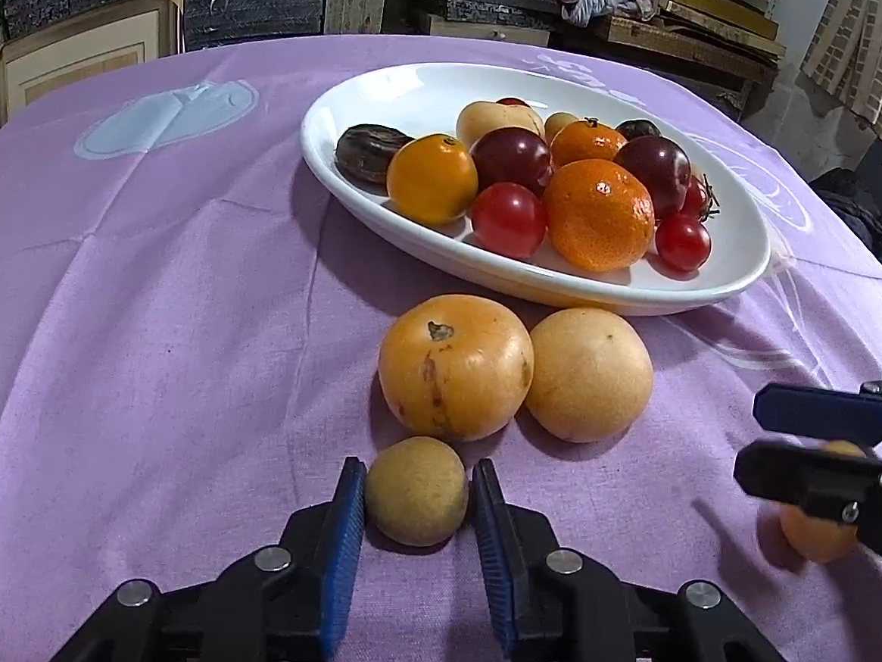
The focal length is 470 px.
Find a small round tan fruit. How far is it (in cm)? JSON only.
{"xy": [416, 493], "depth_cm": 10.7}
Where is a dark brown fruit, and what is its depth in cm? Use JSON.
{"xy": [365, 151], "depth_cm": 19.7}
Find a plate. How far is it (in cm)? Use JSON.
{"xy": [419, 100], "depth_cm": 27.7}
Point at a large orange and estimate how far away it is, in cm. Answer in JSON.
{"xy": [600, 213], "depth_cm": 16.2}
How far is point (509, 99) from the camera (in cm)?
24.6
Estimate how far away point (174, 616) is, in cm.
6.3
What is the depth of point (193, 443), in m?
0.132
